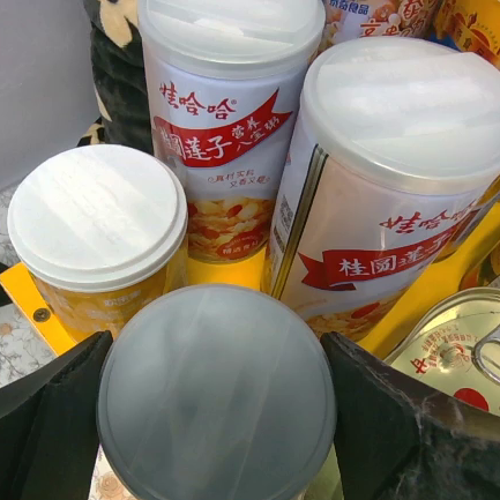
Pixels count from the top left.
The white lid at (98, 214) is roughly 6.4 cm across.
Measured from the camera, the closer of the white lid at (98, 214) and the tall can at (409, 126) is the tall can.
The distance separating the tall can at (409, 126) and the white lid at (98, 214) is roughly 10.6 cm.
